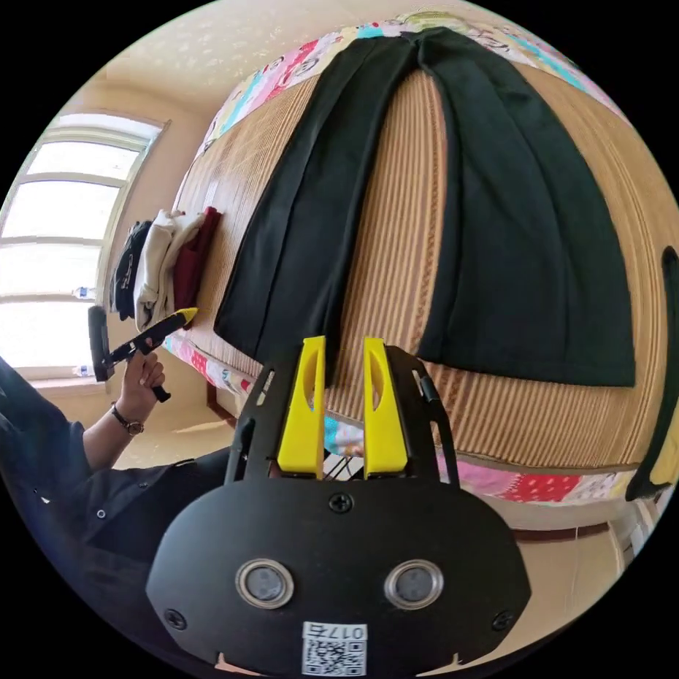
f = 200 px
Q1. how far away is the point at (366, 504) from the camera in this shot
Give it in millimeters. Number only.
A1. 42

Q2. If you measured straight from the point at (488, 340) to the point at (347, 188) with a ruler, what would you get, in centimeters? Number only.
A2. 25.9

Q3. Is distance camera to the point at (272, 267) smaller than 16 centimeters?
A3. no

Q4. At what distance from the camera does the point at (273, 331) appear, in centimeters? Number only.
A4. 29.7

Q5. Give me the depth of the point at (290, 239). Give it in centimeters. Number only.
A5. 28.6

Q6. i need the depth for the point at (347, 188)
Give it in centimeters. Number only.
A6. 24.1

